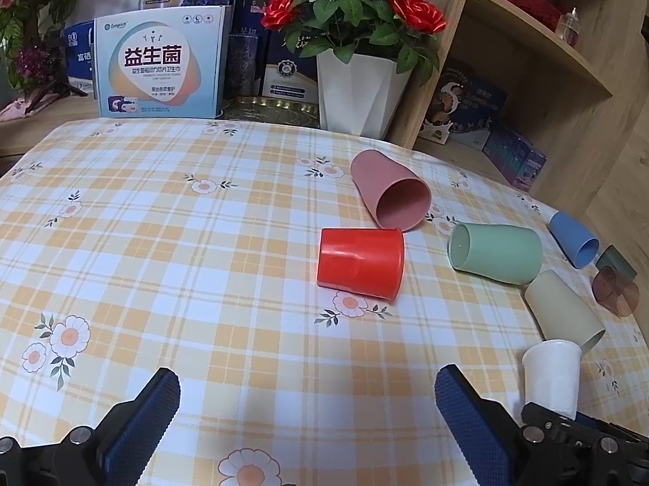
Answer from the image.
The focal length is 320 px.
What's the as-the-crow-flies distance from the white cup near column 552, row 363 to the pink cup near column 383, row 178 in cm?
around 25.2 cm
Work out how far the green cup near column 503, row 253 is from the camera's viewpoint. [cm]
around 29.9 cm
I'd like the distance from the camera to the pale blue box near column 160, row 60. [cm]
around 44.6 cm
How much is the width of the red cup near column 363, row 262 in cm?
around 6.7 cm
